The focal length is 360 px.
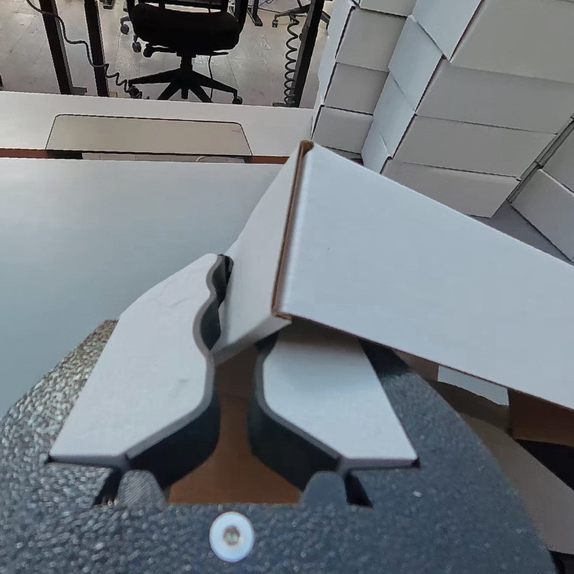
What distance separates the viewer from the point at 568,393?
0.334 ft

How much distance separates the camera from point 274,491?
0.22 m

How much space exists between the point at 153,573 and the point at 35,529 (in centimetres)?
2.1

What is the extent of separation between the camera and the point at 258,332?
0.09m

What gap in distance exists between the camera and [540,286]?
0.11m

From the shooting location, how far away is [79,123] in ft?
1.45

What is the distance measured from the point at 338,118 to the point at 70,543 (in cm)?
53.8

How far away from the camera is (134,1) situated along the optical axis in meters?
1.70

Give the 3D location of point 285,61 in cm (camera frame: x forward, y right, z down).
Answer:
(299.3, -6.8, -184.7)

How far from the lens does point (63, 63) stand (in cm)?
156.9

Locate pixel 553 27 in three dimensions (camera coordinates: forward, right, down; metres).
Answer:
(0.318, 0.199, -0.201)

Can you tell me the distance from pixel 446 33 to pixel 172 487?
412mm

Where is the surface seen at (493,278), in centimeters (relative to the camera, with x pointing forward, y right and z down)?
(9.9, 4.9, -0.2)

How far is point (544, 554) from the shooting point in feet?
0.19

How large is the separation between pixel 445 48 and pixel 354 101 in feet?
0.55

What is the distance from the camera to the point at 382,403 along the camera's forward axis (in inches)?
2.99
